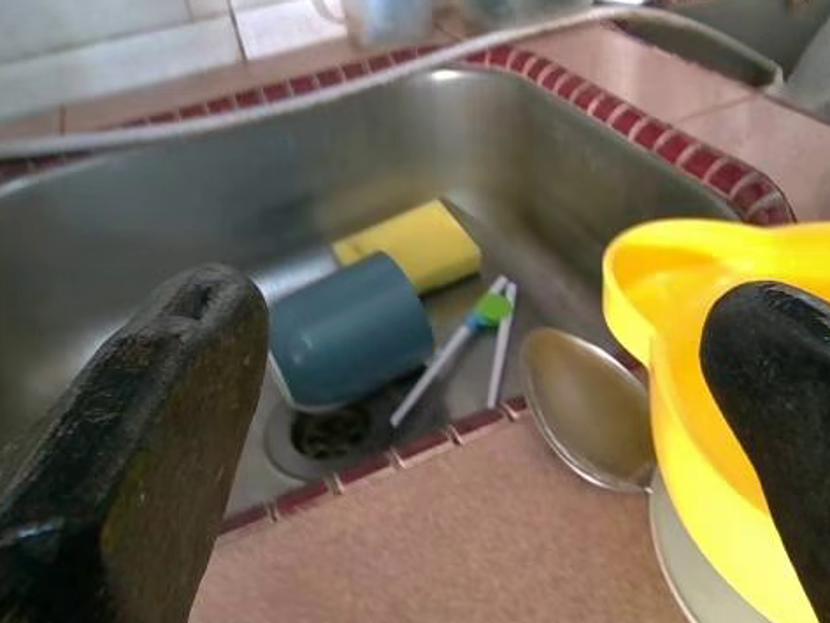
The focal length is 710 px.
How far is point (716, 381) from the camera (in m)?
0.099
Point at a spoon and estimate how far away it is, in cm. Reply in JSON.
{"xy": [588, 409], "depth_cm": 21.0}
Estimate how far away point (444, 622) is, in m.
0.176
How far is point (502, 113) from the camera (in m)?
0.497
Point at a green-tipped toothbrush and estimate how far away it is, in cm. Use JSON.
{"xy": [465, 337], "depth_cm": 48.0}
